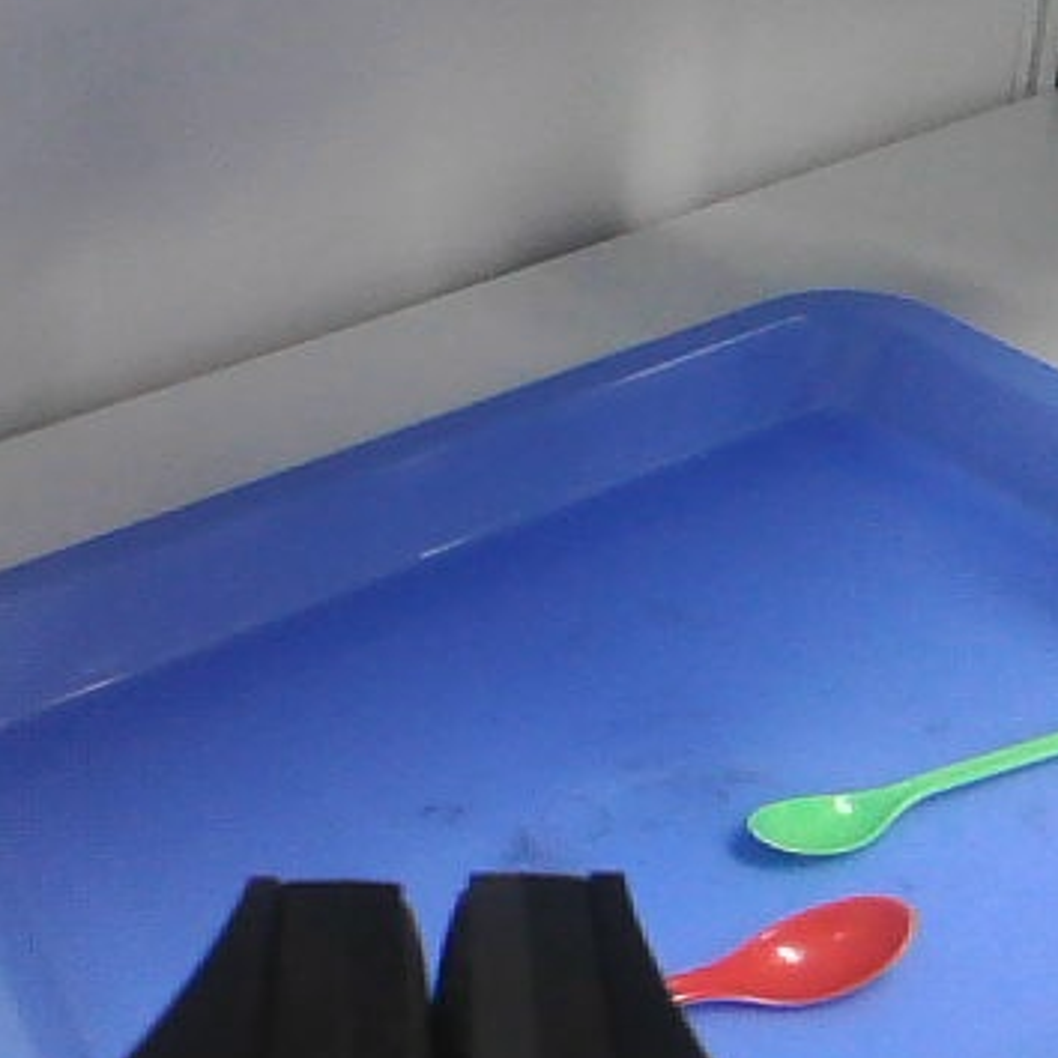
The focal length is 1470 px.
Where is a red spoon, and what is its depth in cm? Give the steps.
Position in the image: (826, 951)
Edge pixels: (782, 920), (809, 1003)
Apparent span = √((809 - 782)² + (1003 - 920)²) = 87 px
True span ≈ 1.6 cm
Distance from the camera = focal length × true span / apparent span = 1470 × 1.6 / 87 = 27.0 cm
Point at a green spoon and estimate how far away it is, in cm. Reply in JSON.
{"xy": [820, 820], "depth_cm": 30.8}
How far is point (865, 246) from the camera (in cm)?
55.3
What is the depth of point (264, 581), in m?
0.39
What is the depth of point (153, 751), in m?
0.35
